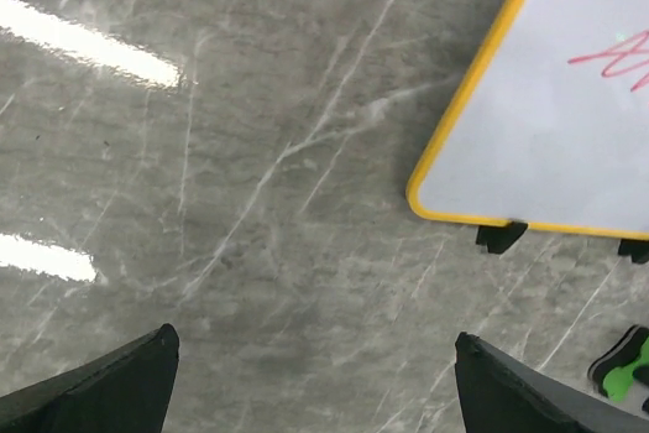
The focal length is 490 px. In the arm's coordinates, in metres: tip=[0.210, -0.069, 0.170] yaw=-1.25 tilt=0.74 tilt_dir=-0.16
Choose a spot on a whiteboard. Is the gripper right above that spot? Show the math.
Whiteboard: pixel (587, 121)
Spot straight below the gripper: (224, 253)
Offset right in the image ≈ 0.193 m
Offset up in the image ≈ 0.079 m
Image right, in the arm's axes = (cos(yaw), sin(yaw)) = (cos(-1.25), sin(-1.25)) = (0.315, -0.949)
Image up, in the arm's axes = (-sin(yaw), cos(yaw)) = (0.949, 0.315)
Move = offset right * image right + offset up * image up = 0.193 * (0.315, -0.949) + 0.079 * (0.949, 0.315) = (0.136, -0.158) m
New position = tip + move = (0.210, -0.069) + (0.136, -0.158) = (0.346, -0.227) m
Distance to move = sqrt(0.136^2 + (-0.158)^2) = 0.208 m
Lined up (within 0.02 m)? 0.208 >= 0.02, so no
